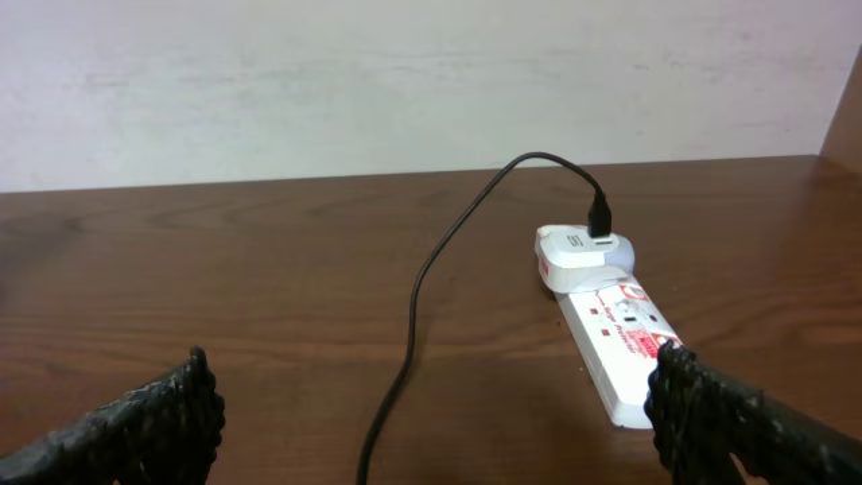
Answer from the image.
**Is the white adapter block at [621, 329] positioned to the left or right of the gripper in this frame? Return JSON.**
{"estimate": "right"}

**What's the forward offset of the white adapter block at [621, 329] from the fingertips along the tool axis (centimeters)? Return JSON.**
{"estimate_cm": 17.5}

